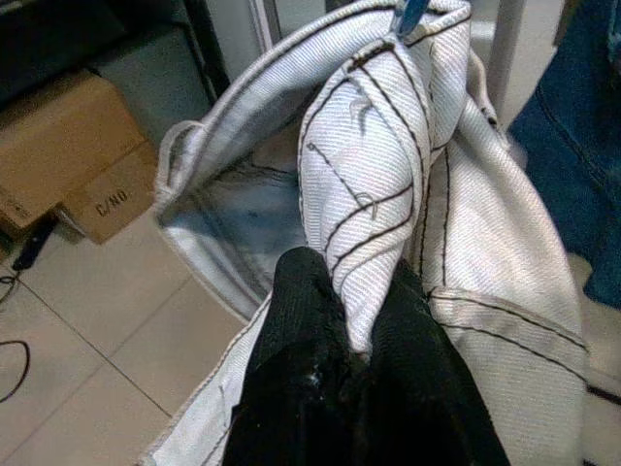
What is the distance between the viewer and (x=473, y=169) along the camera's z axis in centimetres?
10.8

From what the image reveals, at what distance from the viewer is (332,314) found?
63 mm

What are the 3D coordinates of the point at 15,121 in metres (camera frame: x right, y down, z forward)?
(-0.766, -0.269, 0.997)

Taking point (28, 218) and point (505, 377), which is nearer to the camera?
point (505, 377)

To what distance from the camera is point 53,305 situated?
42.26 inches

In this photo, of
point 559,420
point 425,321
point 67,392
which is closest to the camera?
point 425,321

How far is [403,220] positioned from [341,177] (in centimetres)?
1.4

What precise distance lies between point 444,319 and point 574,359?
0.032 m

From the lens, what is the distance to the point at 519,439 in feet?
0.273

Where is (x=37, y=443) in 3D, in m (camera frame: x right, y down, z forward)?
(-0.604, 0.475, 0.850)

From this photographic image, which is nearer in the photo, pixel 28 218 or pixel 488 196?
pixel 488 196

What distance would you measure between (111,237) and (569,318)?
1321 mm

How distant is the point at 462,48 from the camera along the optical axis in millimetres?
78

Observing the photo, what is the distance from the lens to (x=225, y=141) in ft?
0.336

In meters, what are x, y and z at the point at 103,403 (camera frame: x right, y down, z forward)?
(-0.476, 0.403, 0.880)

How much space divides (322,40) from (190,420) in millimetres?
100

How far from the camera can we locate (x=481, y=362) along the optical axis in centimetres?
8.7

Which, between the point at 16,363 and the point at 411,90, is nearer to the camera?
the point at 411,90

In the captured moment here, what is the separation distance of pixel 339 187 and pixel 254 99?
0.037 m

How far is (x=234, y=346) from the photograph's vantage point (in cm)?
10.4

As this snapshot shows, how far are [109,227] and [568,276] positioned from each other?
4.276 ft

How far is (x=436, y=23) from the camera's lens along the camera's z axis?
0.075 metres

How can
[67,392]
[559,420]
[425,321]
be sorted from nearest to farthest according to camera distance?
[425,321]
[559,420]
[67,392]
